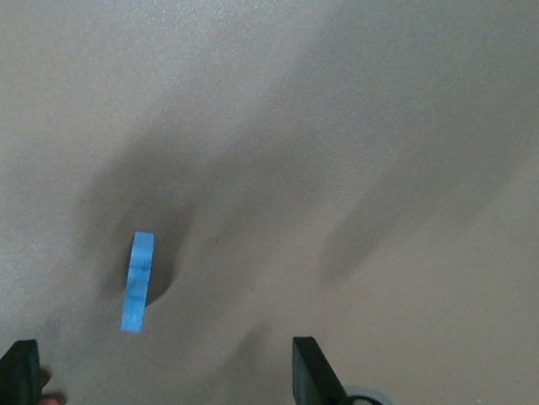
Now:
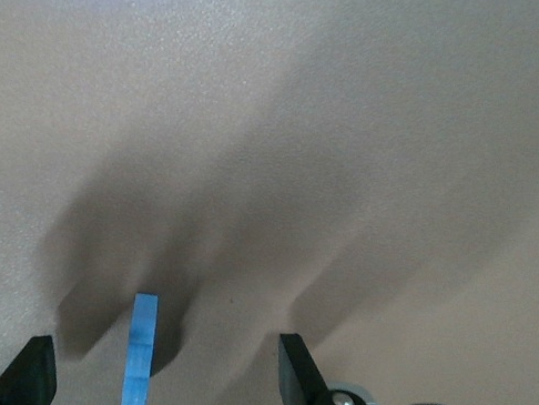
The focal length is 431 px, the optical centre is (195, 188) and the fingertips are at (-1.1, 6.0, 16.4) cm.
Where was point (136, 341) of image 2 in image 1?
[135, 265]
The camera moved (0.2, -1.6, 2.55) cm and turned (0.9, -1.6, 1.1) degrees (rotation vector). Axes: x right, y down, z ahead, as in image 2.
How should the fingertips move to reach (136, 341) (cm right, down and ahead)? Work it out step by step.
In image 1: (135, 265)
Lens distortion: small
Corrected for the turn = (135, 265) rotated by (-0.9, 1.6, -1.1) degrees = (149, 273)
Disparity in y = 273 - 341 = -68 px
Pixels from centre = 273 - 188 = 85 px
Depth = (focal length · move down - pixels from centre · move ahead) / disparity = (431 · (-1.6) - 85 · 2.55) / (-68) = (-689.6 - 216.75) / (-68) = -906.35 / (-68) = 13.3 cm
Right of the camera = (x - centre x) · depth / focal length = (136 - 195) · 13.3 / 431 = -1.8 cm
Down from the camera = (y - centre y) · depth / focal length = (341 - 188) · 13.3 / 431 = 4.7 cm
From the fingertips = (right, down, depth) - fingertips = (-1.8, 4.7, 13.3) - (-1.1, 6.0, 16.4) = (-0.7, -1.3, -3.1) cm
Would the fingertips close on that exact spot? maybe
